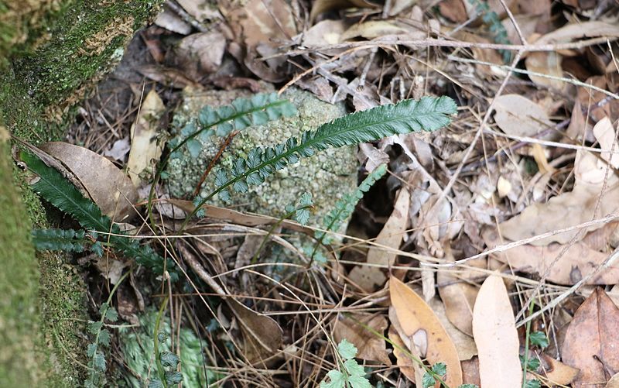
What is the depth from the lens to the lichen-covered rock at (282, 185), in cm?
95.1
